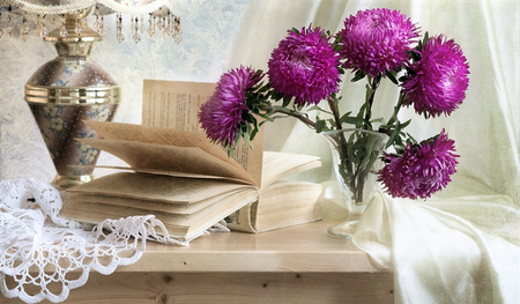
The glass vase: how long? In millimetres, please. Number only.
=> 146
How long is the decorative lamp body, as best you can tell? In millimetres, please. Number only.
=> 272
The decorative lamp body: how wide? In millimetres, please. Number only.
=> 147
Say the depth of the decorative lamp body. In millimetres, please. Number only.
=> 1311
